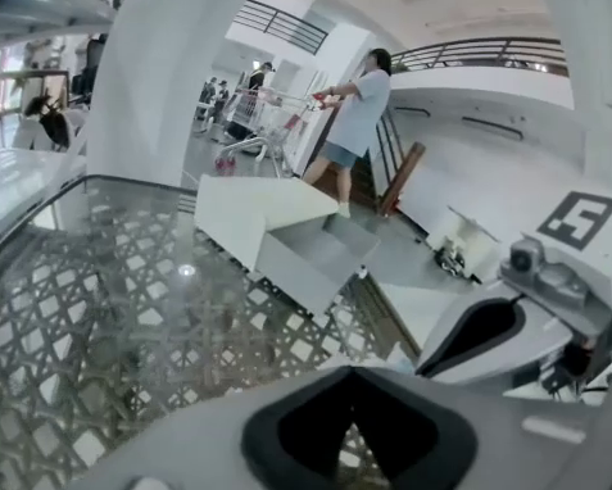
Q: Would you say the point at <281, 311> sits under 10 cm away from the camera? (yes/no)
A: No.
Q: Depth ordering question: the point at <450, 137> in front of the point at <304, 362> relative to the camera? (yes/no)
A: No.
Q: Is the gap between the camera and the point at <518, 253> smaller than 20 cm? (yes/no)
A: Yes.
